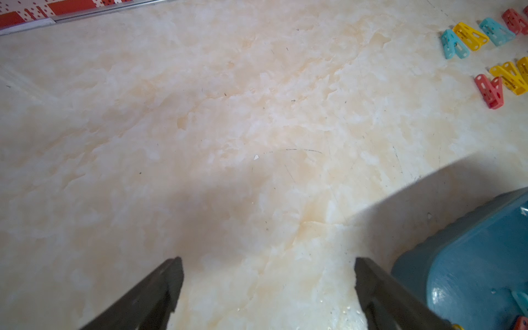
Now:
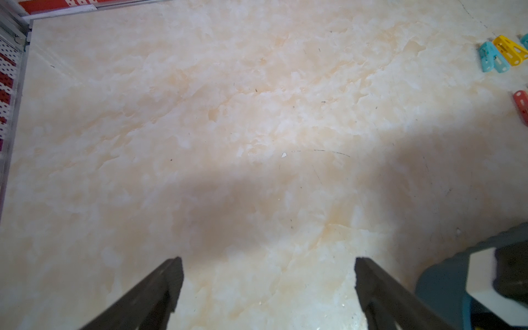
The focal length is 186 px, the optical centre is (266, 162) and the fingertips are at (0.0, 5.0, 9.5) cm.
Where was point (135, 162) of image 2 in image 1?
[103, 179]
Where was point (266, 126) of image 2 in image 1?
[237, 130]
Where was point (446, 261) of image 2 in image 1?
[418, 246]
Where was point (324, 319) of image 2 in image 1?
[303, 318]
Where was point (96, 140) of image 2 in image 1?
[59, 160]
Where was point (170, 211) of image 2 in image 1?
[142, 226]
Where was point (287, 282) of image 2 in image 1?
[265, 285]
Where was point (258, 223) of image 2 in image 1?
[233, 229]
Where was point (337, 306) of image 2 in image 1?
[315, 303]
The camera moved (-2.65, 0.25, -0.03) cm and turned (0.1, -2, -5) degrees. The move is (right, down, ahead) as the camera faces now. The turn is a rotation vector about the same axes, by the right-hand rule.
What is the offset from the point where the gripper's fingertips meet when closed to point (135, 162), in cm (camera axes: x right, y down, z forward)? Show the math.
Match in image 1: (103, 179)
Lens distortion: small
With the camera's turn undone = (103, 179) rotated by (-0.1, 2, 5) degrees = (113, 165)
Shift in x = 113 - 135 = -22 px
Pixels from centre = 113 - 266 = -153 px
Depth = (focal length · move right - pixels from centre · move ahead) / shift = (186 · (-2.65) - (-153) · (-0.03)) / (-22) = (-492.9 - 4.59) / (-22) = -497.49 / (-22) = 22.6 cm
Right of the camera = (x - centre x) · depth / focal length = (135 - 266) · 22.6 / 186 = -15.9 cm
Down from the camera = (y - centre y) · depth / focal length = (162 - 162) · 22.6 / 186 = 0.0 cm
From the fingertips = (right, down, depth) - fingertips = (-15.9, 0.0, 22.6) - (0.0, 5.0, 9.5) = (-15.9, -5.0, 13.1) cm
Is that point where the fingertips would close? no
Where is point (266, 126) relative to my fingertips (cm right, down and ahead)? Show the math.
Match in image 1: (237, 130)
Lens distortion: small
With the camera's turn undone = (237, 130) rotated by (-0.1, 2, 5) degrees = (246, 128)
Shift in x = 246 - 266 = -20 px
Pixels from centre = 246 - 266 = -20 px
Depth = (focal length · move right - pixels from centre · move ahead) / shift = (186 · (-2.65) - (-20) · (-0.03)) / (-20) = (-492.9 - 0.6) / (-20) = -493.5 / (-20) = 24.7 cm
Right of the camera ≈ 0.0 cm
Down from the camera ≈ -4.4 cm
From the fingertips = (right, down, depth) - fingertips = (0.0, -4.4, 24.7) - (0.0, 5.0, 9.5) = (0.0, -9.4, 15.2) cm
Is that point where the fingertips would close? no
